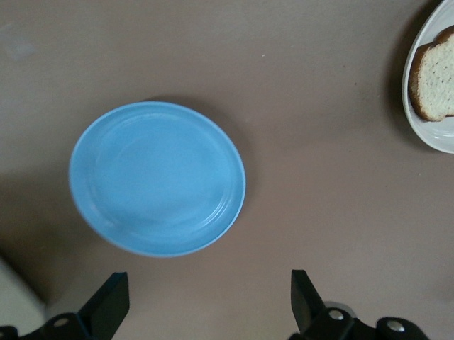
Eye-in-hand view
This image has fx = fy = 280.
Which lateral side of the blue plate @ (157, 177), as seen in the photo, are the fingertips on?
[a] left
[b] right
[b] right
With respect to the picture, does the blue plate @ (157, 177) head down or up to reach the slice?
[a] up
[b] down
[a] up
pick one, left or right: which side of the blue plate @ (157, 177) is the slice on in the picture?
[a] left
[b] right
[b] right
